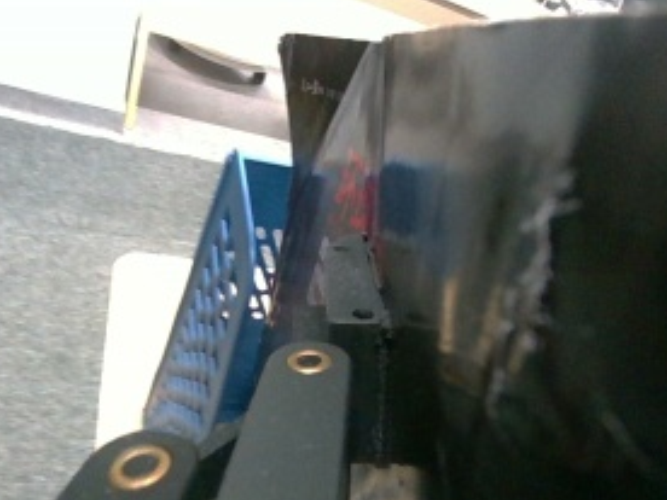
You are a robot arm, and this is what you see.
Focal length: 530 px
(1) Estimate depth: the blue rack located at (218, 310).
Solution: 24.4 cm.
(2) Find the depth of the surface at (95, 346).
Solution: 110.5 cm or so.
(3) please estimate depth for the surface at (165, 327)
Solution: I'd estimate 48.4 cm.
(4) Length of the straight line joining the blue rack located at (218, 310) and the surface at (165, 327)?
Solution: About 26.4 cm apart.
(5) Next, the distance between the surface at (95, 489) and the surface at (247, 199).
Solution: Somewhere around 17.7 cm.
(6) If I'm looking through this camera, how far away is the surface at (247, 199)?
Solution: 22.5 cm, roughly.
